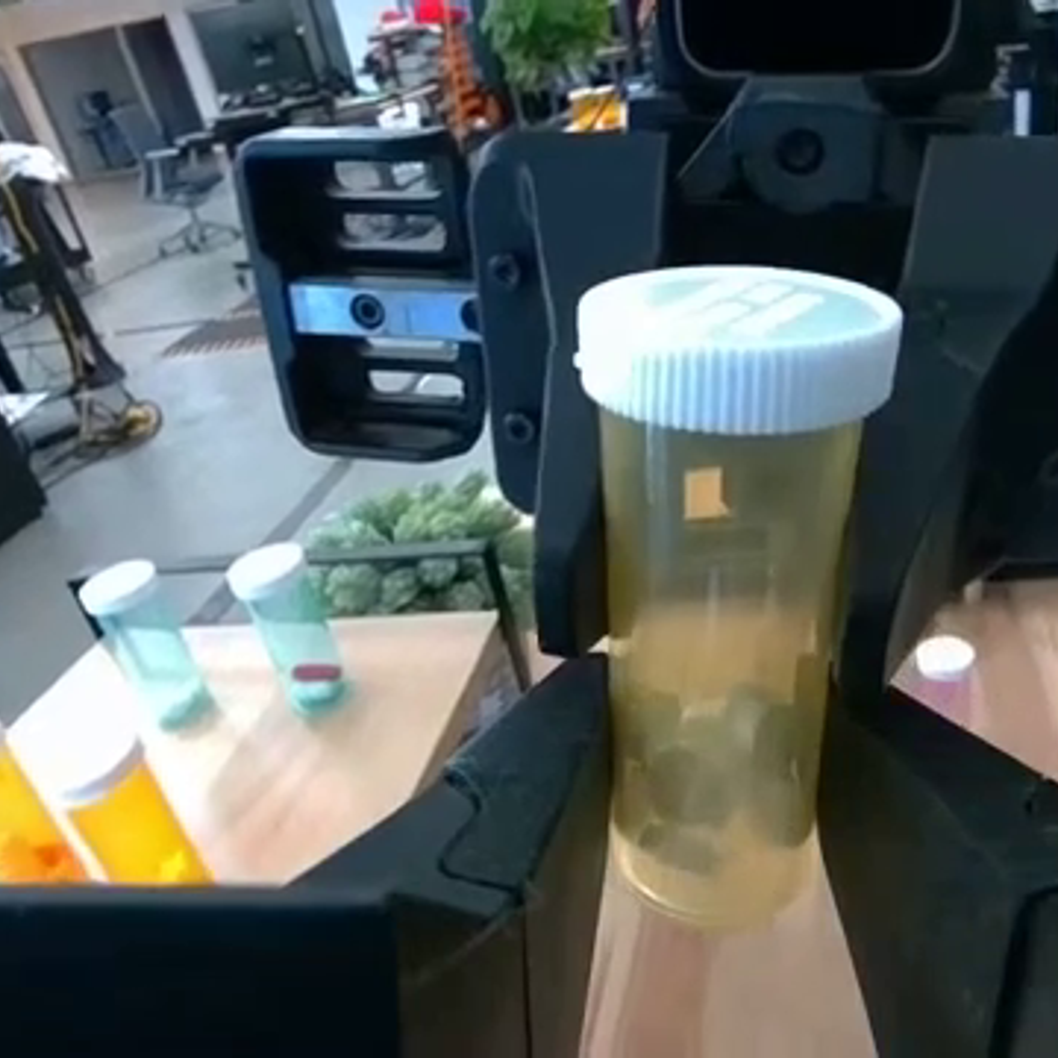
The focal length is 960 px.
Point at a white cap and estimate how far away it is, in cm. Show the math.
Pixel: (745, 351)
Edges: (577, 351), (897, 351)
Apparent span = 897 - 577 = 320 px
Physical span ≈ 2.7 cm
Distance from the camera = focal length · physical span / apparent span = 960 · 2.7 / 320 = 8.1 cm
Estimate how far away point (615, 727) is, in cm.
9.7
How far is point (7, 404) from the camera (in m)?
3.89
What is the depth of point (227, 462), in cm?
342.2
